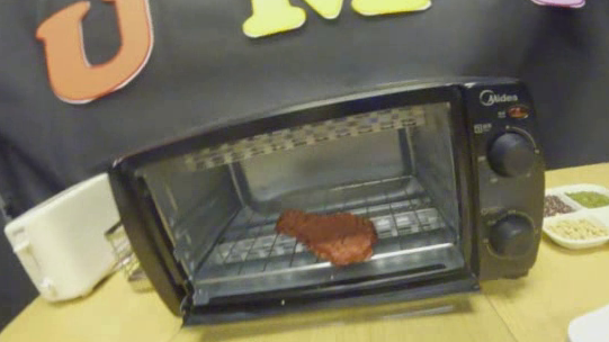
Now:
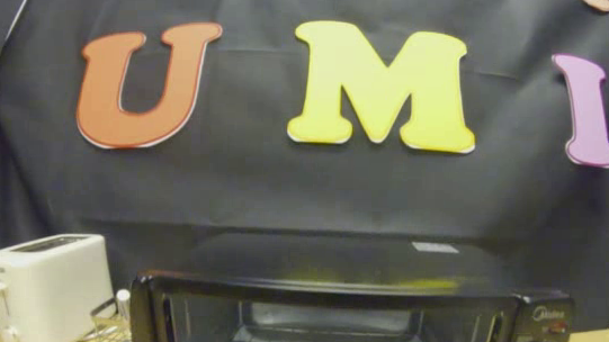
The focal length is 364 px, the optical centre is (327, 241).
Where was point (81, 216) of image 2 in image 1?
[86, 168]
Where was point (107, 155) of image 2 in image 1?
[91, 107]
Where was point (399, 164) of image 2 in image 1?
[359, 32]
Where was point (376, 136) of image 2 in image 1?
[330, 13]
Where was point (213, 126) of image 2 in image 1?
[175, 49]
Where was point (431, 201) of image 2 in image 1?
[403, 61]
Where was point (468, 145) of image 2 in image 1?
[424, 3]
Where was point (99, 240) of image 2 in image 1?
[103, 177]
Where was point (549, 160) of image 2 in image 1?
[511, 4]
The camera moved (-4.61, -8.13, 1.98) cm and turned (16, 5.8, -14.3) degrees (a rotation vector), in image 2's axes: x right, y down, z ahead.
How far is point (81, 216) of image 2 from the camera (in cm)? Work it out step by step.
Same point in image 1: (86, 168)
Lens distortion: too large to triangulate
Depth by eye ~ 60.5 cm
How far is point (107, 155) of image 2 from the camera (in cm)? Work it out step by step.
Same point in image 1: (91, 107)
Lens distortion: too large to triangulate
Depth by eye ~ 59.6 cm
